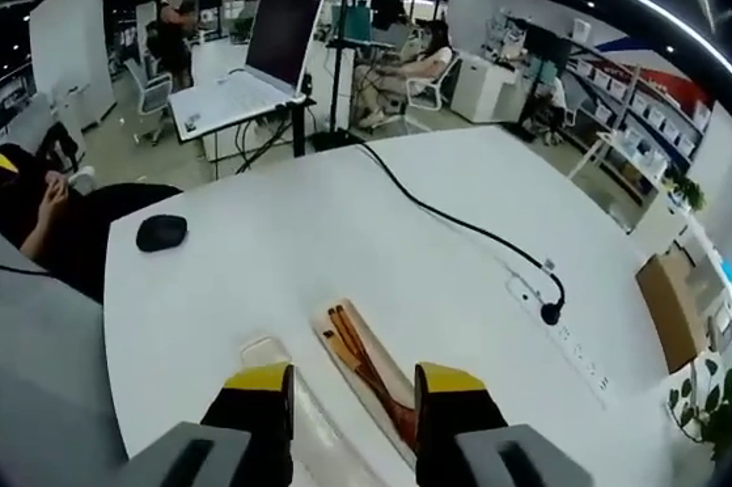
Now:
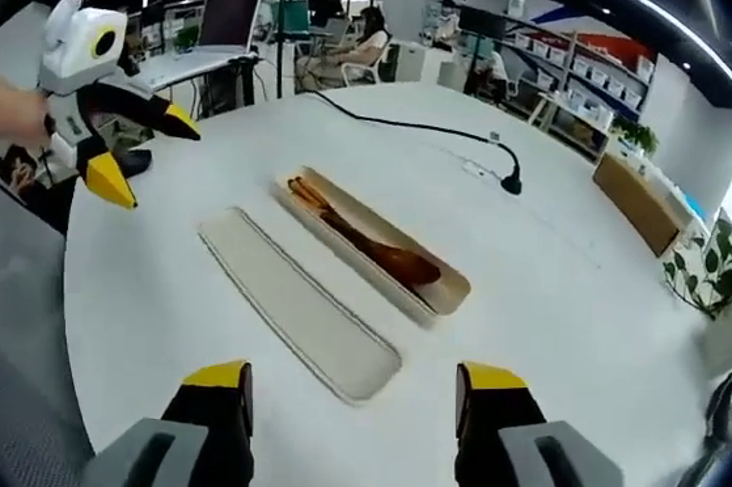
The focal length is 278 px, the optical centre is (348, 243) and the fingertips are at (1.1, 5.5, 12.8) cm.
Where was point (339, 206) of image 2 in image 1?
[374, 354]
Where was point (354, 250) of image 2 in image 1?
[382, 413]
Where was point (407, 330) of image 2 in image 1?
[405, 480]
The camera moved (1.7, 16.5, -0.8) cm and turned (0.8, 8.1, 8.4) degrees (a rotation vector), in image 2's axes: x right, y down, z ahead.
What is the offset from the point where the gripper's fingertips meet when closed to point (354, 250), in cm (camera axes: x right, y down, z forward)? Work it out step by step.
Same point in image 1: (382, 413)
Lens distortion: too large to triangulate
Estimated depth: about 24.5 cm
Right of the camera = (x - centre x) * depth / focal length = (354 - 348) * 24.5 / 278 = 0.5 cm
Down from the camera = (y - centre y) * depth / focal length = (250 - 243) * 24.5 / 278 = 0.6 cm
Offset = (right, down, depth) - fingertips = (0.5, 0.6, 24.5) - (1.1, 5.5, 12.8) = (-0.6, -4.9, 11.7) cm
Between the fingers? no
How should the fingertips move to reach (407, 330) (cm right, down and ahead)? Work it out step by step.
Same point in image 1: (405, 480)
Lens distortion: too large to triangulate
Estimated depth: about 21.2 cm
Right of the camera: about 4.8 cm
Down from the camera: about 7.0 cm
Offset = (right, down, depth) - fingertips = (4.8, 7.0, 21.2) - (1.1, 5.5, 12.8) = (3.7, 1.5, 8.4) cm
Between the fingers? no
